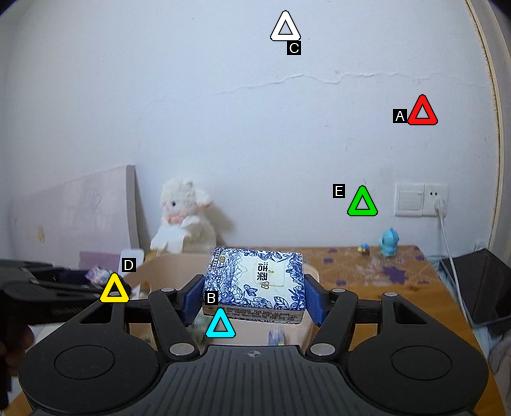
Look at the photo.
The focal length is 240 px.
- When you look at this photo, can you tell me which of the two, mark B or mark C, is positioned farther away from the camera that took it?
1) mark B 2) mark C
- 2
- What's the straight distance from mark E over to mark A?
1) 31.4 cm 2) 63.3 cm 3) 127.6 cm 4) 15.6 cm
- 1
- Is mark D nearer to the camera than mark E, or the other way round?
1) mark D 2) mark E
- 1
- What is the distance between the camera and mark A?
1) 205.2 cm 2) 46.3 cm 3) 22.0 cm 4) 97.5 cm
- 2
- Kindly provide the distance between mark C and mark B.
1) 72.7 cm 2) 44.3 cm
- 1
